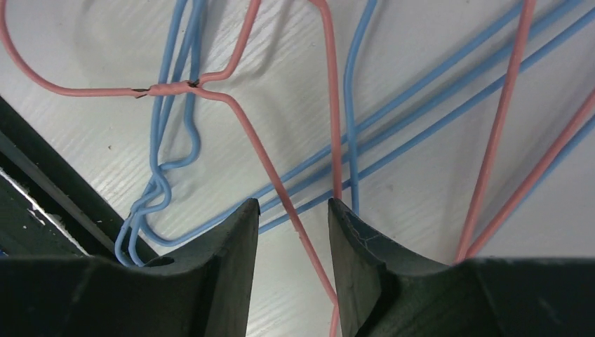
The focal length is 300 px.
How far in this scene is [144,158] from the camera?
183 millimetres

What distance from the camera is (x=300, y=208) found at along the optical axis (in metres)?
0.177

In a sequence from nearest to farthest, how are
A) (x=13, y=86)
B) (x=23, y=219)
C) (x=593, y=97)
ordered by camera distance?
(x=593, y=97) < (x=13, y=86) < (x=23, y=219)

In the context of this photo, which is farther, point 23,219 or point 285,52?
point 23,219

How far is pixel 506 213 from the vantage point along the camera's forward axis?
156 millimetres

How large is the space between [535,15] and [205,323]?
0.169 m

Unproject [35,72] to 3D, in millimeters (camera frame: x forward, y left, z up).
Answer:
(175, 152, 56)

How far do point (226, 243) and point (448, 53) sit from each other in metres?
0.128

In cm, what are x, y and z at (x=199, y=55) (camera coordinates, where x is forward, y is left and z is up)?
(15.7, 5.0, 5.9)

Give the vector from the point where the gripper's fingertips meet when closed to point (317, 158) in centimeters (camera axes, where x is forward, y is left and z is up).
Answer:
(1.5, -1.3, 2.3)

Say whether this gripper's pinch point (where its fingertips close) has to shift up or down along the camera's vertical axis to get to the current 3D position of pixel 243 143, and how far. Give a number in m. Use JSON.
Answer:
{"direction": "up", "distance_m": 0.031}

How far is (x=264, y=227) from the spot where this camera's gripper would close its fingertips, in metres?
0.043

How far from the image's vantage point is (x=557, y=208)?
15.4 cm

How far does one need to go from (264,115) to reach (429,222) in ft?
0.354

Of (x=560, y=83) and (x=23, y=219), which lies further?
(x=23, y=219)

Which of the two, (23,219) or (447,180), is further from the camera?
(23,219)

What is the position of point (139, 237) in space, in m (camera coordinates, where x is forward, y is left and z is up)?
(0.206, 0.107, -0.047)

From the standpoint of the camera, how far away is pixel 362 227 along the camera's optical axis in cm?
10.4

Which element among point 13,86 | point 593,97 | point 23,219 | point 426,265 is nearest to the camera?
point 426,265

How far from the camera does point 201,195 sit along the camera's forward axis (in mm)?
185

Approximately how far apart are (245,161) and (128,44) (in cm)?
8.8

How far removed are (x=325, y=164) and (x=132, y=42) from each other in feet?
0.400

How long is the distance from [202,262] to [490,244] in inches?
6.33

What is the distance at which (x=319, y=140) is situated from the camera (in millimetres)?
162

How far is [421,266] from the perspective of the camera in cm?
7.0

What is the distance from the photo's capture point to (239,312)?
96mm

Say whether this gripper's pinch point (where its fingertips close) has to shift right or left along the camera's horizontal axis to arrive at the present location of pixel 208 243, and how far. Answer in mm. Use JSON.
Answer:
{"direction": "left", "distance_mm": 24}
